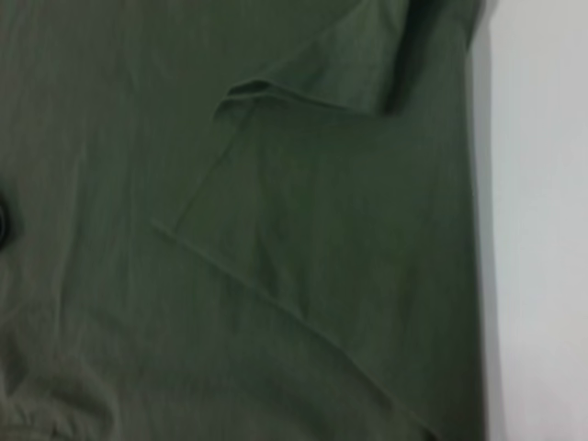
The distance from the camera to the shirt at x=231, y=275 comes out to 29.0cm.
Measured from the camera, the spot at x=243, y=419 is 26.9cm away.
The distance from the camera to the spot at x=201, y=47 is 34.2cm.
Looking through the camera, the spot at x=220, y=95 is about 32.4cm away.
